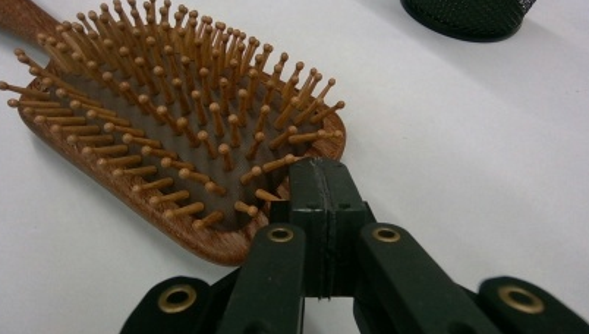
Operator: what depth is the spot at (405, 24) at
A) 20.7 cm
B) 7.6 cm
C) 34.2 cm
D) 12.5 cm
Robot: A) 20.7 cm
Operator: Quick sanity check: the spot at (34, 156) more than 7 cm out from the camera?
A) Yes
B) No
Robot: A) Yes
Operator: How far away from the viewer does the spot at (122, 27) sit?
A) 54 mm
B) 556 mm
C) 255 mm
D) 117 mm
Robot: D) 117 mm
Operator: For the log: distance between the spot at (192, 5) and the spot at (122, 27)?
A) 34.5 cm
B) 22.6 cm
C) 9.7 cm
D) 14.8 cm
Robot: C) 9.7 cm
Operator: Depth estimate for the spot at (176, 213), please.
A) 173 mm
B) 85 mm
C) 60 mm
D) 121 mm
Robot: B) 85 mm
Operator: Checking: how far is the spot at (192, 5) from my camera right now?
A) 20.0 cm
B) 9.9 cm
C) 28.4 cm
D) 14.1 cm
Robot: A) 20.0 cm
